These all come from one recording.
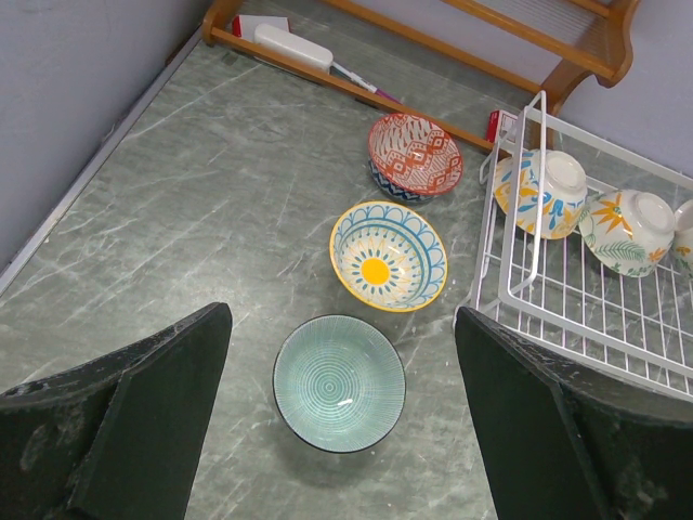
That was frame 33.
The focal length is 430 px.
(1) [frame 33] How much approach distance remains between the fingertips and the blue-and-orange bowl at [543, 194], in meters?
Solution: Roughly 0.280 m
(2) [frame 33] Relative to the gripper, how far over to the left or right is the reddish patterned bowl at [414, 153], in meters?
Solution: Right by 0.083 m
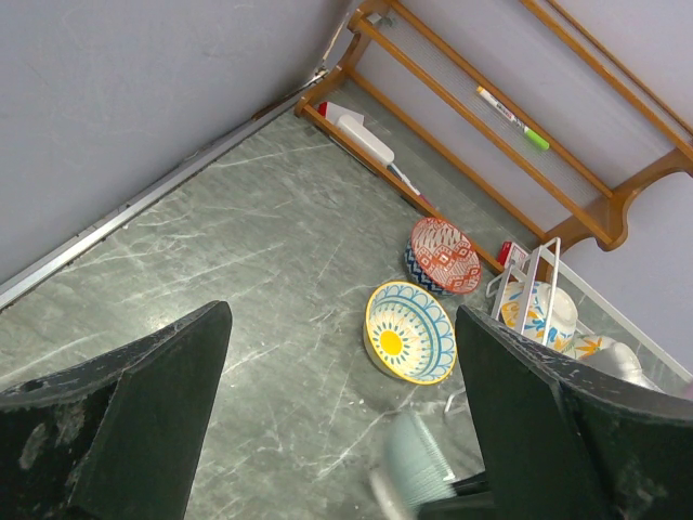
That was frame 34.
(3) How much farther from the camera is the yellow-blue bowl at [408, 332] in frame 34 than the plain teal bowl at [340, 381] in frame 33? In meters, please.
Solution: 0.130 m
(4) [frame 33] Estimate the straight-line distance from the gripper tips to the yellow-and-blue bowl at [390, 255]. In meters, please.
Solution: Roughly 0.324 m
